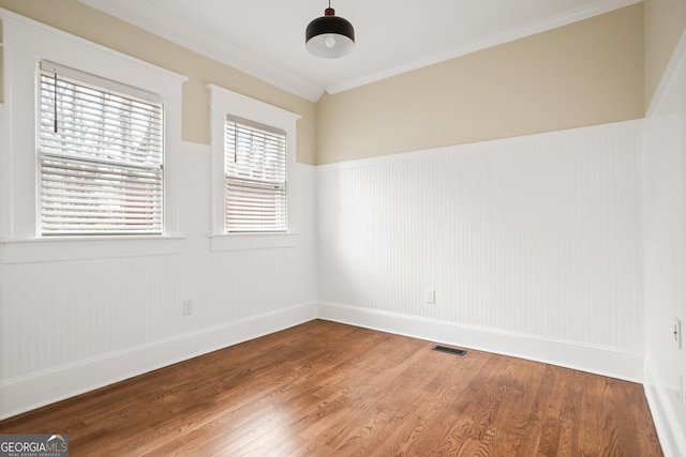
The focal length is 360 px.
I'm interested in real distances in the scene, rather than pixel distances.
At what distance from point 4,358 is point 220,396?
1.25m

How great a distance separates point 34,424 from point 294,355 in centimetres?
170

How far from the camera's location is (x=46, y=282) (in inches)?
90.4

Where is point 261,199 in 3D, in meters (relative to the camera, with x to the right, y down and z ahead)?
(-0.85, -0.30, 3.76)

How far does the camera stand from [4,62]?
2.14 metres

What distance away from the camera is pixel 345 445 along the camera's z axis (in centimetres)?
183

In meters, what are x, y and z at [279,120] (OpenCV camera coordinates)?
(-0.68, -1.16, 3.90)

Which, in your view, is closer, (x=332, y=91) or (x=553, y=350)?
(x=553, y=350)

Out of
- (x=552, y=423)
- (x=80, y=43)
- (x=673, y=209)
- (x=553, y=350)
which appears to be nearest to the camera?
(x=673, y=209)

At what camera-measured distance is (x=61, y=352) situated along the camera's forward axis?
235 cm

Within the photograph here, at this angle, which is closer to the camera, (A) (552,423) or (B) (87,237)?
(A) (552,423)

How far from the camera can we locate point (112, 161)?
2596mm

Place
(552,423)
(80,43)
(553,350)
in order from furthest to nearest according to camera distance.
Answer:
(553,350)
(80,43)
(552,423)

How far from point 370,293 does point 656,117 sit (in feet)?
9.06

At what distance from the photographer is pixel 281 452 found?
5.82 feet

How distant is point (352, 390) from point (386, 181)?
215cm

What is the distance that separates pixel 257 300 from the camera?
12.1 feet

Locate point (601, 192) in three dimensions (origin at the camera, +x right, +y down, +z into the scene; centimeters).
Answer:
(192, -27, 269)

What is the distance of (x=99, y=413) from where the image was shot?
2.14m

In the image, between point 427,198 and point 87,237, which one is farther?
point 427,198

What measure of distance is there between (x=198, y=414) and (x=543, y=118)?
3292 mm

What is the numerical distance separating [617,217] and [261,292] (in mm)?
3120

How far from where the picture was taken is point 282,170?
3996mm
